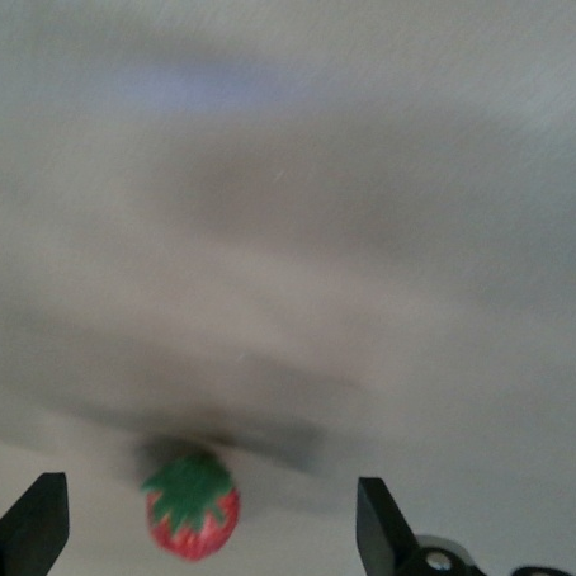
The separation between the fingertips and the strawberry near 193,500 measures 1.3 centimeters.
